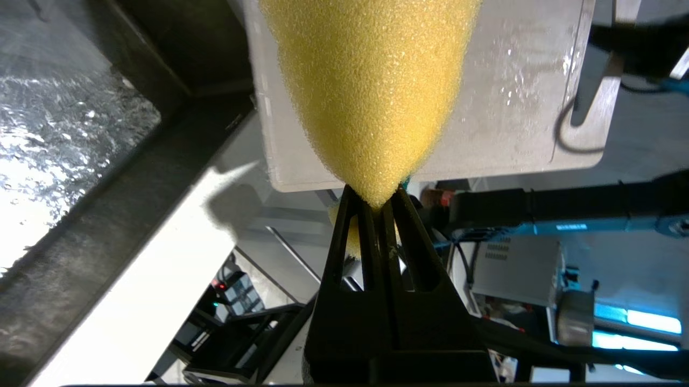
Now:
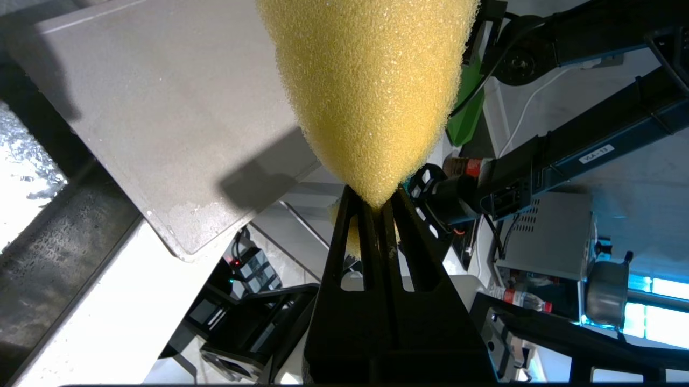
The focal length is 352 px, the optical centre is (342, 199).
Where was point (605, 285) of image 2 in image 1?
[574, 312]
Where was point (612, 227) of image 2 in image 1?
[580, 258]
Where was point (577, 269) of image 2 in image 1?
[546, 295]
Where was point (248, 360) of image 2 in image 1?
[233, 375]
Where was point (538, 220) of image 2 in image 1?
[510, 249]
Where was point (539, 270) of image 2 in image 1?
[511, 296]
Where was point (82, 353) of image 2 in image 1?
[91, 355]
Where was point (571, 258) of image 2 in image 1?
[541, 286]
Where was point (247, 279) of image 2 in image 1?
[231, 302]
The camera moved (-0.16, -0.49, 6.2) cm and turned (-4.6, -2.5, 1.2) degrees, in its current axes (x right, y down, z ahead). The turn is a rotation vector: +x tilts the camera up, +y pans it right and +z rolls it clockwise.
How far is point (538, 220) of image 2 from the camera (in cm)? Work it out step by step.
In image 1: (510, 249)
Lens distortion: small
With the camera's turn undone = (510, 249) rotated by (4.6, 2.5, -1.2) degrees = (529, 217)
Parallax in x = 529 - 538 = -9 px, too small to triangulate
Estimated depth ≈ 126.1 cm
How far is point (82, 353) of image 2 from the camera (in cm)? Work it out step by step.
In image 1: (91, 355)
Lens distortion: small
With the camera's turn undone = (91, 355) rotated by (4.6, 2.5, -1.2) degrees = (124, 323)
Parallax in x = 124 - 82 = 42 px
Pixels from centre = 124 - 342 = -218 px
Depth = (focal length × move right - pixels from centre × move ahead) / parallax = (352 × (-0.16) - (-218) × 6.2) / 42 = (-56.32 - (-1351.6)) / 42 = 1295.28 / 42 = 30.8 cm
